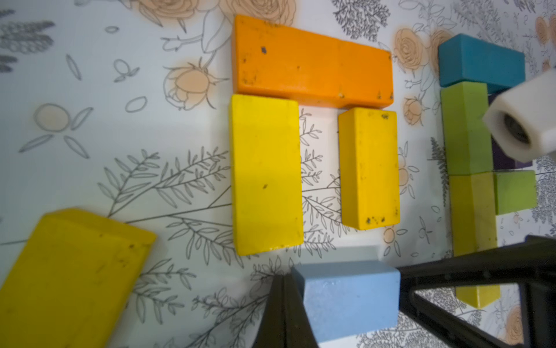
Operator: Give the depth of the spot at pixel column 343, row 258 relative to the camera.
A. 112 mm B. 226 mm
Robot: A
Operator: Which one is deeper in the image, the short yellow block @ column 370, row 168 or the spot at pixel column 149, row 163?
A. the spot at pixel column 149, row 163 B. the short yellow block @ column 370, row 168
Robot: B
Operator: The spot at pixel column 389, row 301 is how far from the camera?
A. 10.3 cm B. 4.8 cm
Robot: A
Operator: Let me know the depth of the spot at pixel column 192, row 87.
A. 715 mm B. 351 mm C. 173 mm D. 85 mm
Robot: D
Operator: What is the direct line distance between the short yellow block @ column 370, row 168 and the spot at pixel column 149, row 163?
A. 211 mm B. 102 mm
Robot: B
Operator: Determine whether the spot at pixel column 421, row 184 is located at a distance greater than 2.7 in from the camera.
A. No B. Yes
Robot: B
